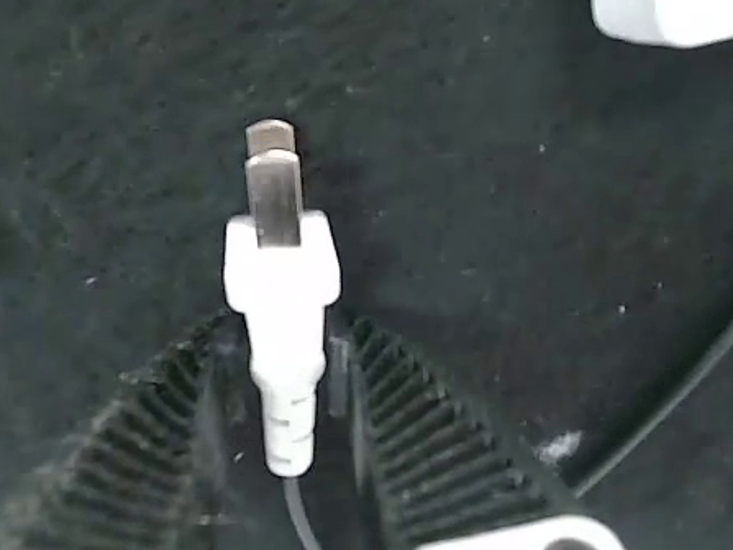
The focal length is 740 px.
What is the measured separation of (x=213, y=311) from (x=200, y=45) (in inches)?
1.59

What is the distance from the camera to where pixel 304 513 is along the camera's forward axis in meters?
0.14

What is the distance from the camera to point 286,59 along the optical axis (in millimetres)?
99

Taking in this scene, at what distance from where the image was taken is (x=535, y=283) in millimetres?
121

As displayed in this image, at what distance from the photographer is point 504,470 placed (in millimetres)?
92

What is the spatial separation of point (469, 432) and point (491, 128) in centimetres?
4.3

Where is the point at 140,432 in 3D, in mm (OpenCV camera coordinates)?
(-29, 20, 95)

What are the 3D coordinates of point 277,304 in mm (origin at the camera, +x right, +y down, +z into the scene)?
(-12, 4, 103)

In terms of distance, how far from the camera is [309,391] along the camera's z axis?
4.41 inches

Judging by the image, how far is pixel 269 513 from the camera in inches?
5.30

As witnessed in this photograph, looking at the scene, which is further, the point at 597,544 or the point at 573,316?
the point at 573,316

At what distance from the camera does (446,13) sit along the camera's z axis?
10.0 cm

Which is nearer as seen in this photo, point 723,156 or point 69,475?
point 69,475

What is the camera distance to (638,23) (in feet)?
0.30

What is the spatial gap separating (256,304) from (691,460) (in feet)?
0.30

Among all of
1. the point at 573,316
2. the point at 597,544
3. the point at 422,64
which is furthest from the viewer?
the point at 573,316

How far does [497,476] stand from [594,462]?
0.186 ft

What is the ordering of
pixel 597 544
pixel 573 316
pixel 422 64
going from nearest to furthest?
pixel 597 544 → pixel 422 64 → pixel 573 316

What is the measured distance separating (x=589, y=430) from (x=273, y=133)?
0.260 feet

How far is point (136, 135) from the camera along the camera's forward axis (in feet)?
0.33

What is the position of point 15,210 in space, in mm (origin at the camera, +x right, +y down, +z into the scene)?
(-49, -9, 103)

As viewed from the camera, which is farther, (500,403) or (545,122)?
(500,403)
